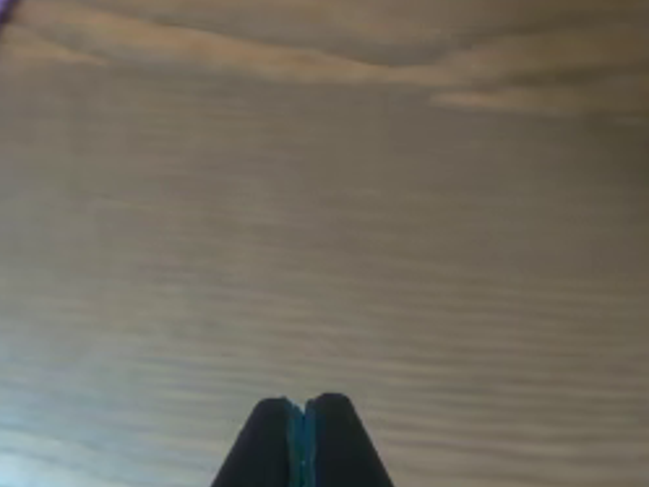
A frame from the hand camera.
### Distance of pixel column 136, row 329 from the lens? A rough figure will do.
34 cm

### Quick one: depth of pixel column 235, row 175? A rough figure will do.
35 cm

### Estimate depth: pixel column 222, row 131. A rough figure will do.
35 cm

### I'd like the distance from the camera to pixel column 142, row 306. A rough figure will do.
34 cm

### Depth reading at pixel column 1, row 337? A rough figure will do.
34 cm

